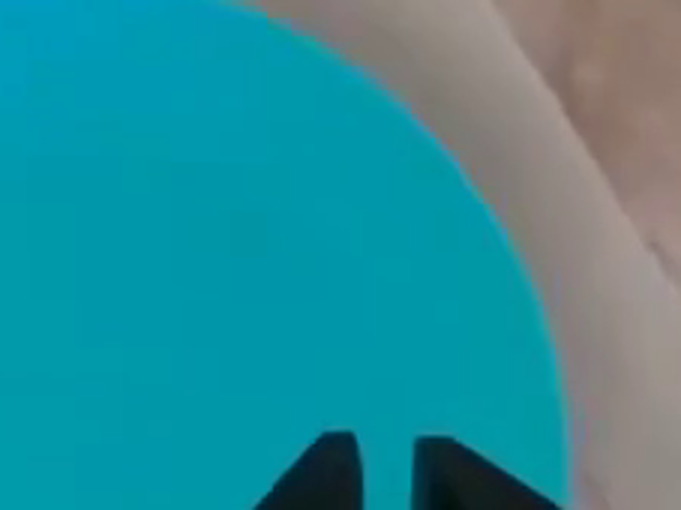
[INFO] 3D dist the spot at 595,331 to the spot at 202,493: 110 millimetres
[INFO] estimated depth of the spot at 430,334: 239 millimetres
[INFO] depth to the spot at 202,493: 254 millimetres
